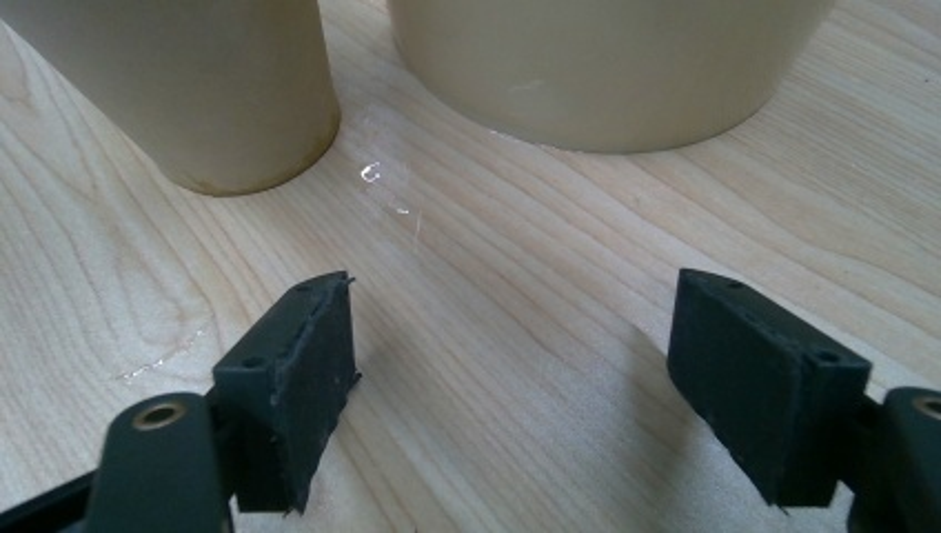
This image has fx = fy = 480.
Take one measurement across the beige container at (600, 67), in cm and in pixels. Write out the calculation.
True size ~ 10.6 cm
Edges: (416, 76), (784, 76)
Apparent size = 784 - 416 = 368 px
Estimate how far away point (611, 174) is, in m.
0.133
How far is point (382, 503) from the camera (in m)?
0.092
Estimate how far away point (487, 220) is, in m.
0.125
